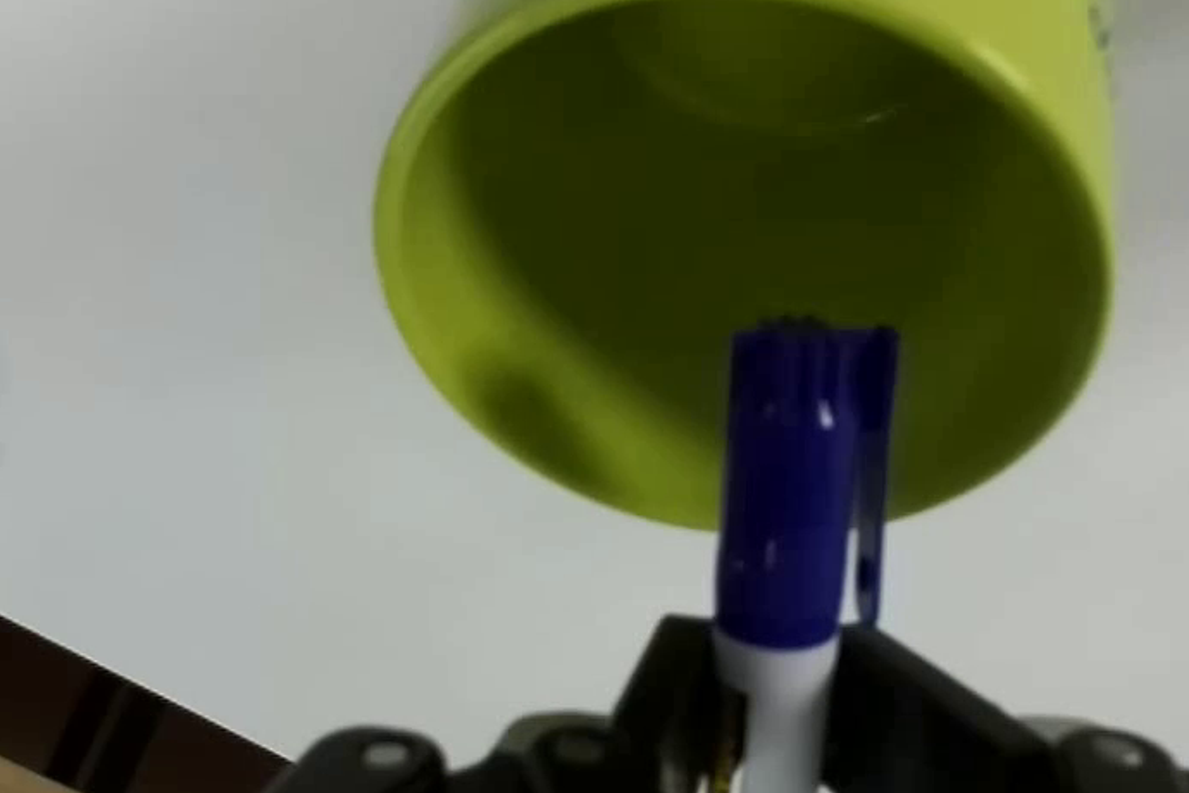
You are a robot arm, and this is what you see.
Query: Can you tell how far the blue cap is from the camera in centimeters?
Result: Roughly 14.2 cm from the viewpoint.
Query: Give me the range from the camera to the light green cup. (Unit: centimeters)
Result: I'd estimate 23.0 cm.
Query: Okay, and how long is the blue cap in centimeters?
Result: It's 3.8 cm long.
